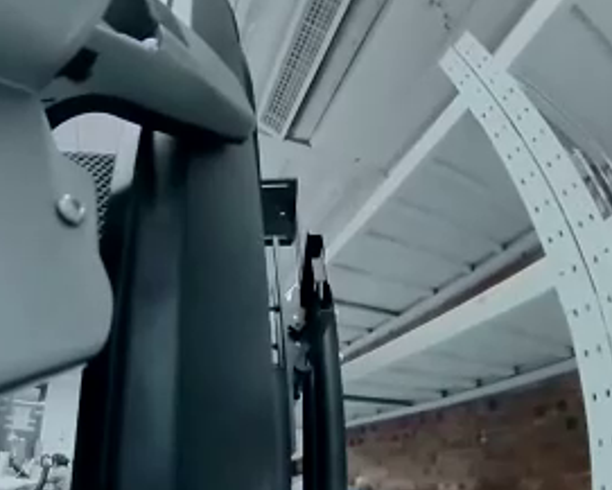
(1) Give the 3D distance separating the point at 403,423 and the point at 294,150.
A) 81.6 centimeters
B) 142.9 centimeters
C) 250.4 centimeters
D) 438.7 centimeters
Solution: B
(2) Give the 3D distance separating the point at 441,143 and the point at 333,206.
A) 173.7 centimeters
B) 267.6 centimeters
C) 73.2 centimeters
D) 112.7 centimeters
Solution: A
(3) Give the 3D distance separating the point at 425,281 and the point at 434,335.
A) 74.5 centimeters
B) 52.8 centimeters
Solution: A
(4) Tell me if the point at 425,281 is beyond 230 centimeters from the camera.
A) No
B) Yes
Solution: A
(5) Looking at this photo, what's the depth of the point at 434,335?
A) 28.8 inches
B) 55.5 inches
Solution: A
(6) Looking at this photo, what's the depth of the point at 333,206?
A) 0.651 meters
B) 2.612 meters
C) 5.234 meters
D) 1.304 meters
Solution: B
